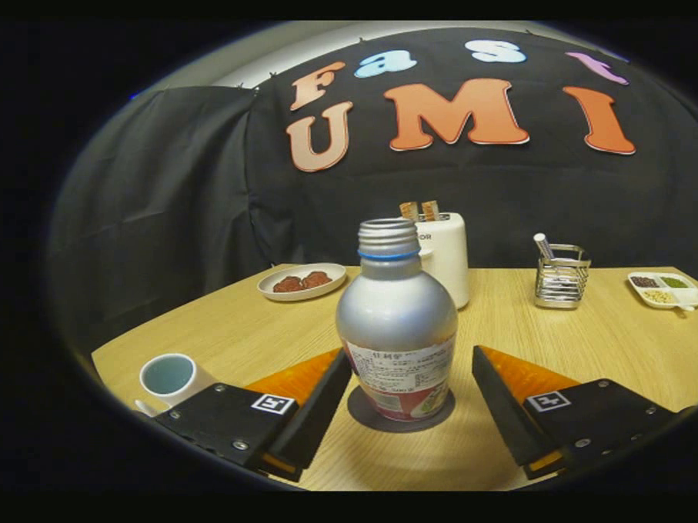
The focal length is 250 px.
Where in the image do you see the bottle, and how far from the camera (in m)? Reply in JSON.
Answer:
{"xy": [398, 324], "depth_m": 0.118}

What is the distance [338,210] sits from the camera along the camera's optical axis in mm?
832

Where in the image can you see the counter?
[621,341]

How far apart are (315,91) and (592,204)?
96.2 centimetres

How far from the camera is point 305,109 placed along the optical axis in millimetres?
745

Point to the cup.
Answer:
[170, 378]

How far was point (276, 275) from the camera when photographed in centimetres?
65.0

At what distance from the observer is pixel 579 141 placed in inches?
13.77

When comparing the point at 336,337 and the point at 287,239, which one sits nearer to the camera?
the point at 336,337

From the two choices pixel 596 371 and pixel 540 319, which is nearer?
pixel 596 371

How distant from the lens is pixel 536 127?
0.408m

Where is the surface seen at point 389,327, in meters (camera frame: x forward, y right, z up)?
(0.119, 0.019, -0.037)

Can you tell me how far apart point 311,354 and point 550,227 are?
0.638 meters

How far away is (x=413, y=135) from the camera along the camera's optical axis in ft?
1.959

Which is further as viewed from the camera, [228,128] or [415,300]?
[228,128]

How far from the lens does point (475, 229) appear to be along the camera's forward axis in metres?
0.611

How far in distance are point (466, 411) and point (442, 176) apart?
24.38 inches

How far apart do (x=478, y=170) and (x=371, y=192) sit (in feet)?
1.064

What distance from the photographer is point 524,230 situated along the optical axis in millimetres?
533

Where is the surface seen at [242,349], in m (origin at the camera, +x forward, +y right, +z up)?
(0.352, -0.177, -0.154)

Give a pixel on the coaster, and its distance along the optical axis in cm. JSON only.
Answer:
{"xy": [365, 414], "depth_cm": 19.2}
